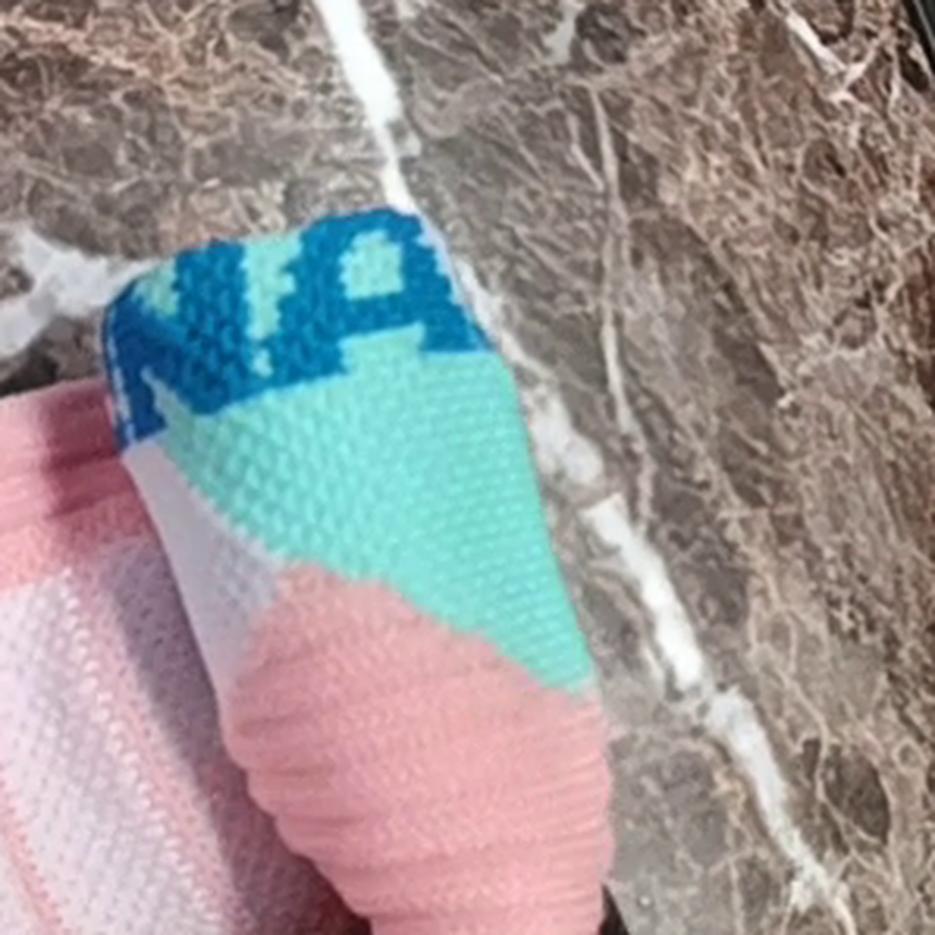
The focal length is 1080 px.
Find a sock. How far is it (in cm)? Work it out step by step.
Position in the image: (324, 440)
Edge pixels: (222, 722), (565, 599)
Apparent span = √((565 − 222)² + (722 − 599)²) = 364 px
Real span ≈ 2.7 cm
Distance from the camera = focal length × real span ÷ apparent span = 1080 × 2.7 ÷ 364 = 8.0 cm
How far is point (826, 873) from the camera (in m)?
0.12
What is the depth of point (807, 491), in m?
0.13
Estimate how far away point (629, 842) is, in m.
0.11
